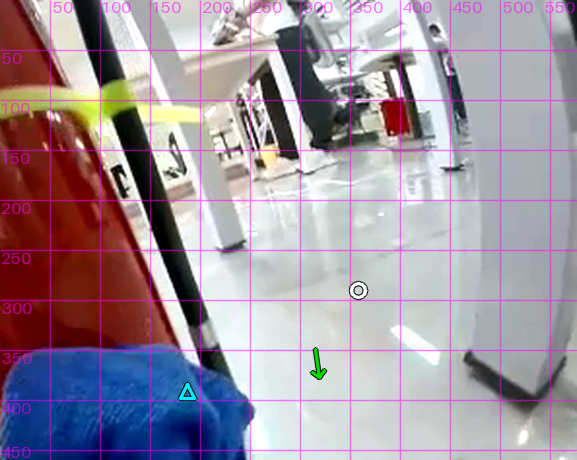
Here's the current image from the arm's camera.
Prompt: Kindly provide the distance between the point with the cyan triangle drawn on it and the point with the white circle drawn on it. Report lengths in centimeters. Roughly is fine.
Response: 27 cm

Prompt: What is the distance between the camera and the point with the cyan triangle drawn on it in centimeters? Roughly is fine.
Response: 8 cm

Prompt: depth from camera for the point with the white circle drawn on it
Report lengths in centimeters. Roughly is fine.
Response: 32 cm

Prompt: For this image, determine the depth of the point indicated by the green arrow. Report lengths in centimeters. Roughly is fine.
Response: 20 cm

